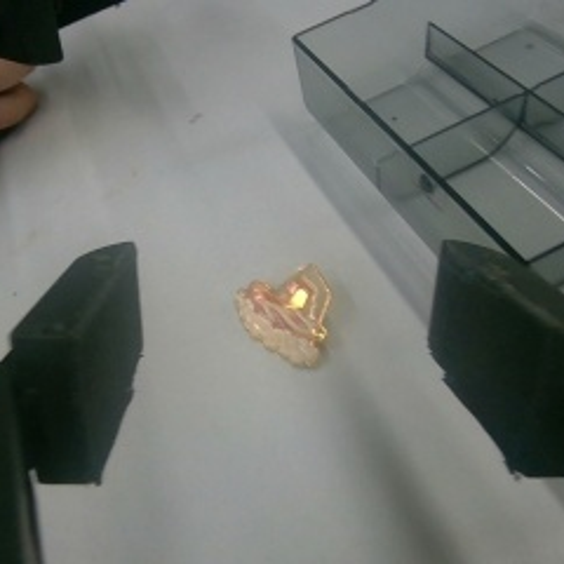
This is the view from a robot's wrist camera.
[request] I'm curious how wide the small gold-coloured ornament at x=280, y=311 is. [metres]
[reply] 0.029
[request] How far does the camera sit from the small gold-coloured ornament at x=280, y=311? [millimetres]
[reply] 173
